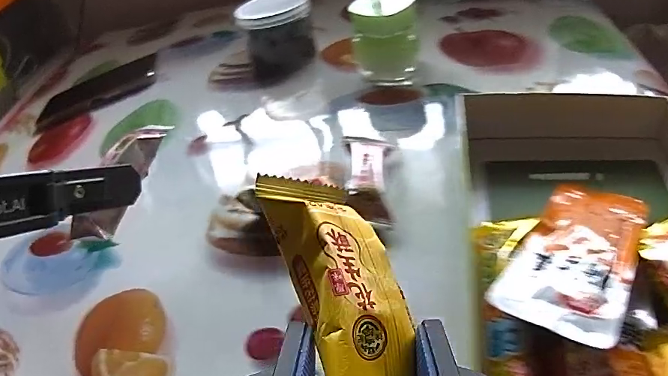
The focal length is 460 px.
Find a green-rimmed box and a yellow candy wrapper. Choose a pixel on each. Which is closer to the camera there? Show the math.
Green-rimmed box: pixel (466, 169), depth ≈ 23.0 cm
Yellow candy wrapper: pixel (342, 296), depth ≈ 11.6 cm
Compare the depths: 11.6 < 23.0
Answer: yellow candy wrapper
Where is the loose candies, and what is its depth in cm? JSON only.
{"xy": [361, 184], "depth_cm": 25.9}
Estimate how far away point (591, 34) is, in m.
0.392
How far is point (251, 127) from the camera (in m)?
0.353
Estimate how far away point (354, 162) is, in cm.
27.3
